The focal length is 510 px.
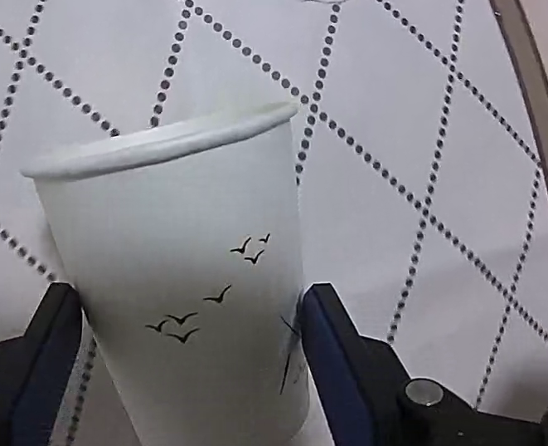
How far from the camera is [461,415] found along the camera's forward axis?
7.7 centimetres

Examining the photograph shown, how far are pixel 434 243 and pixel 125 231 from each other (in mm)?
148

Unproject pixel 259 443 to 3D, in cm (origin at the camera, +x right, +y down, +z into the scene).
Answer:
(-0.2, 5.9, 12.8)

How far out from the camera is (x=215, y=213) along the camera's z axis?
4.03 inches

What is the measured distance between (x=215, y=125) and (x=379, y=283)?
12.9 centimetres

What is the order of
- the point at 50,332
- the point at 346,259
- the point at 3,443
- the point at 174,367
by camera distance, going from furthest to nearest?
the point at 346,259
the point at 174,367
the point at 50,332
the point at 3,443

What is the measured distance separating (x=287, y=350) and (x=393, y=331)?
0.323 ft

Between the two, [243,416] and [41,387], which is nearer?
[41,387]

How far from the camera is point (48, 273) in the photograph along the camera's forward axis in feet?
0.588

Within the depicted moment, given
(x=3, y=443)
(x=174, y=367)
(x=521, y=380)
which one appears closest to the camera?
(x=3, y=443)

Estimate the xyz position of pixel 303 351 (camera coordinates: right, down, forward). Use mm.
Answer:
(8, 33, 129)

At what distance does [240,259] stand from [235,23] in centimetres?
11.8

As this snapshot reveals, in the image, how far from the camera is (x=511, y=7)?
21.5cm

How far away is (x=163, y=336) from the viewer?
4.29 inches

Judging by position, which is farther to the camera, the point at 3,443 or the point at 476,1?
the point at 476,1

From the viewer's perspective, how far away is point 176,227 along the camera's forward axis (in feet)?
0.329

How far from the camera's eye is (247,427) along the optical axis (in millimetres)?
124

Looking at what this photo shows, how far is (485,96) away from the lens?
213 millimetres

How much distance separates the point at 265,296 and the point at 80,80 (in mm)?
118

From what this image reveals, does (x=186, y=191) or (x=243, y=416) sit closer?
(x=186, y=191)

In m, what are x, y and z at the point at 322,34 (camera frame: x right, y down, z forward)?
(0.021, -0.075, 0.196)

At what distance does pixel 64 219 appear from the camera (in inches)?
3.99
